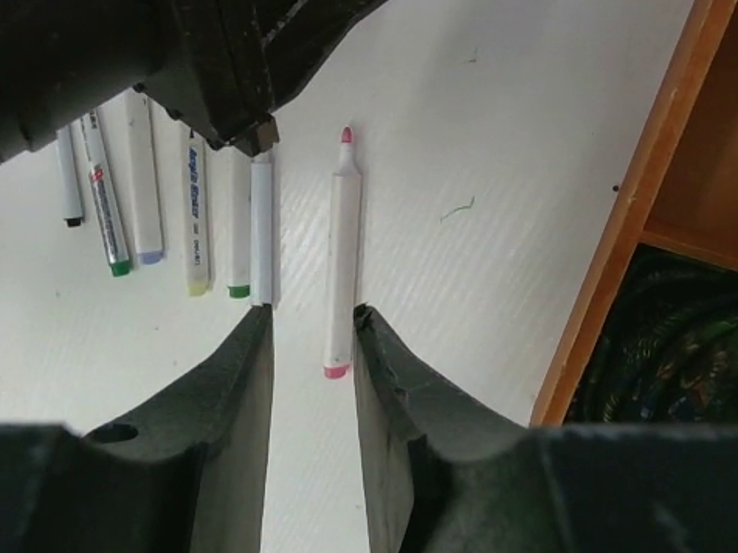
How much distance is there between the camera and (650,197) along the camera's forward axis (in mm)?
181

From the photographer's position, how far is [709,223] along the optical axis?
21.9 centimetres

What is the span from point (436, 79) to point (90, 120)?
0.572ft

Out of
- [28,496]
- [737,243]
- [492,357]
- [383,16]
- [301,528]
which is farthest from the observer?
[301,528]

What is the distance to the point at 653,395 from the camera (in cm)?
18.9

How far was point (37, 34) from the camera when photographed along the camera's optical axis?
4.39 inches

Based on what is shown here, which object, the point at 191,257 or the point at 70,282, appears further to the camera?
the point at 70,282

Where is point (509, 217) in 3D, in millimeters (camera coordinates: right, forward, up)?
(55, 243, 24)

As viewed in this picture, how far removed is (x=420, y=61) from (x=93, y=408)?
0.869ft

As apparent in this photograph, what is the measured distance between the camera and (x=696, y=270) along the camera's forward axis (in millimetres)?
191

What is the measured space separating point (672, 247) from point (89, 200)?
0.270m

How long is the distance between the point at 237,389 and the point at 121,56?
0.269ft

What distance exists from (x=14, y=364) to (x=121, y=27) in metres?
0.308

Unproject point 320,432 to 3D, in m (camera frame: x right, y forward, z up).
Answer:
(-0.024, 0.296, -0.075)

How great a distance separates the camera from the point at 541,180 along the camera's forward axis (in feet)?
0.775

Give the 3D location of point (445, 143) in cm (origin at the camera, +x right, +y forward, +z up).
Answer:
(3.0, 24.4, 5.4)

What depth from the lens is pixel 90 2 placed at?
116mm

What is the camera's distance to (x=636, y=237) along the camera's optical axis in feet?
0.606

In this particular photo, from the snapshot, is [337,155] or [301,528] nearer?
[337,155]

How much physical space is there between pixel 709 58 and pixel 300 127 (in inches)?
6.08

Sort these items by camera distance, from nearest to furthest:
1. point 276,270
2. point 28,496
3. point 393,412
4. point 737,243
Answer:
point 28,496
point 393,412
point 737,243
point 276,270

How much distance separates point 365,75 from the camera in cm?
24.7

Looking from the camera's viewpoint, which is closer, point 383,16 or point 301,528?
point 383,16
